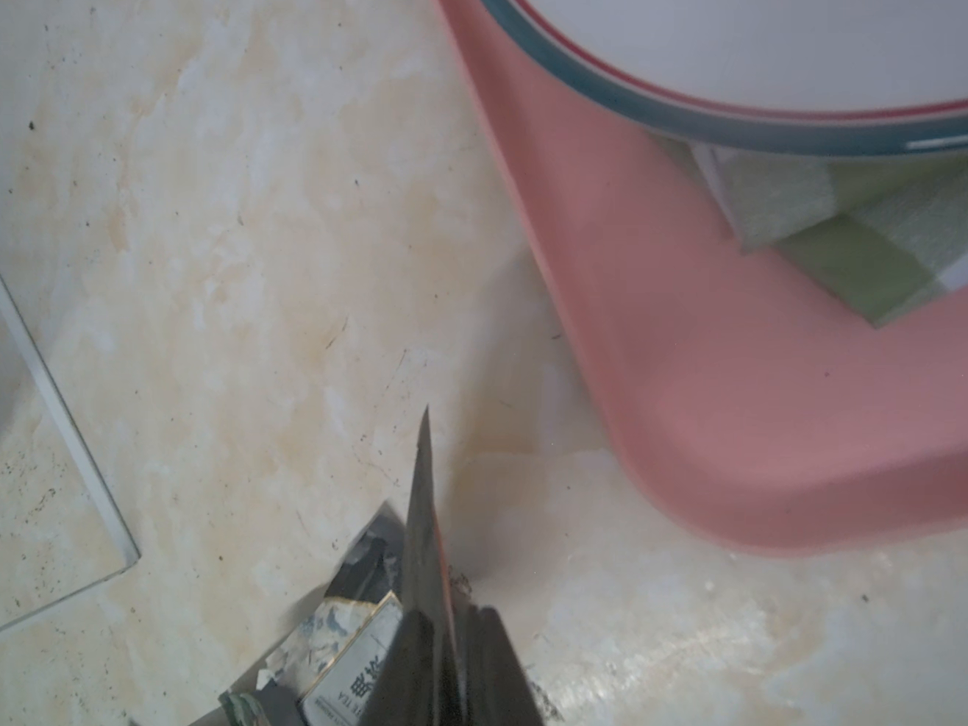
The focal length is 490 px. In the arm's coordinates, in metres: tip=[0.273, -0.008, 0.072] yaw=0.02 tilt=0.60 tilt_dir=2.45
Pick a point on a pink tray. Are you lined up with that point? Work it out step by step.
Pink tray: at (802, 430)
Going straight down, the gripper lands at: (544, 506)
Gap right in the picture ~ 0.060 m
Gap up in the picture ~ 0.031 m
Picture right, in the arm's axes = (cos(yaw), sin(yaw)) = (cos(0.02), sin(0.02)) = (1.000, 0.020)
Picture up, in the arm's axes = (-sin(yaw), cos(yaw)) = (-0.020, 1.000)
Move = gap right * picture right + gap up * picture up = 0.060 * (1.000, 0.020) + 0.031 * (-0.020, 1.000) = (0.059, 0.032) m
Goal = tip + move = (0.273, -0.008) + (0.059, 0.032) = (0.332, 0.024) m
Length of the move = sqrt(0.059**2 + 0.032**2) = 0.067 m
Lined up (within 0.02 m)? 0.067 >= 0.02, so no
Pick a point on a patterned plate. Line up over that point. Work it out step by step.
Patterned plate: at (788, 10)
Going straight down, the gripper lands at: (544, 506)
Gap right in the picture ~ 0.051 m
Gap up in the picture ~ 0.109 m
Picture right, in the arm's axes = (cos(yaw), sin(yaw)) = (cos(0.02), sin(0.02)) = (1.000, 0.020)
Picture up, in the arm's axes = (-sin(yaw), cos(yaw)) = (-0.020, 1.000)
Move = gap right * picture right + gap up * picture up = 0.051 * (1.000, 0.020) + 0.109 * (-0.020, 1.000) = (0.049, 0.110) m
Goal = tip + move = (0.273, -0.008) + (0.049, 0.110) = (0.322, 0.102) m
Length of the move = sqrt(0.049**2 + 0.110**2) = 0.120 m
Lined up already (within 0.02 m)? 0.120 >= 0.02, so no
